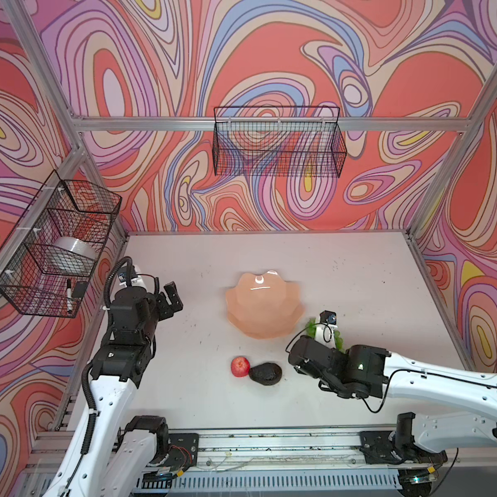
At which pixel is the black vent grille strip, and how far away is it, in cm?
(278, 481), 71.0 cm
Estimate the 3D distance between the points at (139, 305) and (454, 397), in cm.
53.2
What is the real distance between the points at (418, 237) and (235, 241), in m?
0.763
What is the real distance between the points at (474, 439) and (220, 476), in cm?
53.7
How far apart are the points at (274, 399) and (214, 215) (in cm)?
70.9
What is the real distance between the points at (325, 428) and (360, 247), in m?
0.686
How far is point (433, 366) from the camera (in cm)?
48.9
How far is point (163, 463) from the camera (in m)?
0.726
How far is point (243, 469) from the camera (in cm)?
72.4
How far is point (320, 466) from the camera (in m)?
0.731
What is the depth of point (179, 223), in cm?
124.0
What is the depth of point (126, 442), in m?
0.603
